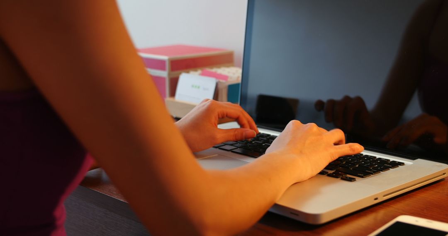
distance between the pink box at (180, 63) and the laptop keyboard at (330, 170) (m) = 0.6
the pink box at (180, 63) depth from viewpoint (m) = 1.4
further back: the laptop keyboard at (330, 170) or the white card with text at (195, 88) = white card with text
